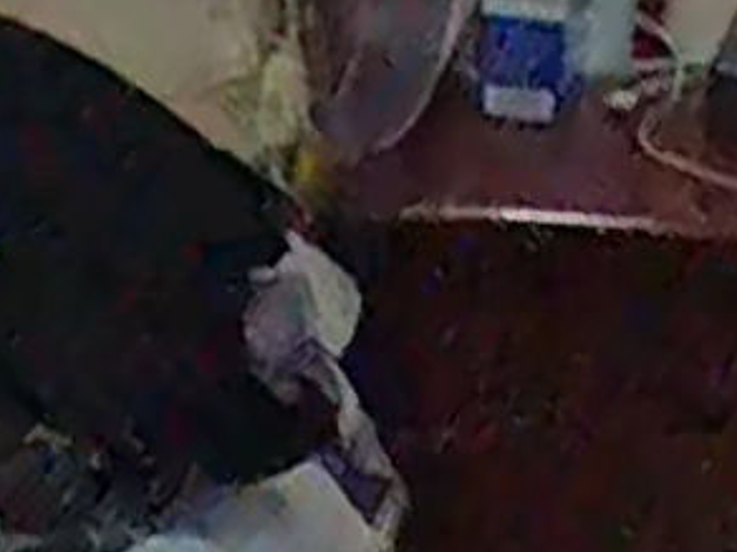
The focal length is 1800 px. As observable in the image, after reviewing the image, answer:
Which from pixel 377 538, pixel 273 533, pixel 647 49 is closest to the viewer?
pixel 273 533

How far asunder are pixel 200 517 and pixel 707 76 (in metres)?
0.534

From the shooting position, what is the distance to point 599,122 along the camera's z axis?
1095 mm

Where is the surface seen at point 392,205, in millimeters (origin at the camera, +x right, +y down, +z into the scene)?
(14, -42, 1073)

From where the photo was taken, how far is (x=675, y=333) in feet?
3.216

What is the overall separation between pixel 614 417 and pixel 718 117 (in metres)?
0.264

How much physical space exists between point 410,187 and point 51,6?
25.8cm

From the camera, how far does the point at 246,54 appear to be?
1092mm

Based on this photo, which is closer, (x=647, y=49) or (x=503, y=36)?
(x=503, y=36)

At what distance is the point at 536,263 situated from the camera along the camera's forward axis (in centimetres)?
101.1

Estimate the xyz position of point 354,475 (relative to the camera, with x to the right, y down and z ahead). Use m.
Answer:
(-0.007, 0.104, 0.945)

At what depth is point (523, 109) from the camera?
1098 millimetres

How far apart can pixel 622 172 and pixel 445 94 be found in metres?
0.120

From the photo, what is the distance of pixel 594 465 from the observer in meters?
1.066

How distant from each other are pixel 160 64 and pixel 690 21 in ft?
1.238

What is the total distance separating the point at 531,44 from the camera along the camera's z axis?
1.091 m

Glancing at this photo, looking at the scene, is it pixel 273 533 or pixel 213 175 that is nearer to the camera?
pixel 273 533

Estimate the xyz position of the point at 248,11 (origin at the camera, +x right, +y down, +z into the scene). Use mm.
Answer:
(-71, -158, 1079)

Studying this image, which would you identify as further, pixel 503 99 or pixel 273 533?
pixel 503 99

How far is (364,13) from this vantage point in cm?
108.1

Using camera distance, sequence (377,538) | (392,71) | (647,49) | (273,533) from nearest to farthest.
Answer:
(273,533), (377,538), (392,71), (647,49)

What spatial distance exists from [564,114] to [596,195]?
55 mm

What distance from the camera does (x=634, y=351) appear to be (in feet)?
3.283
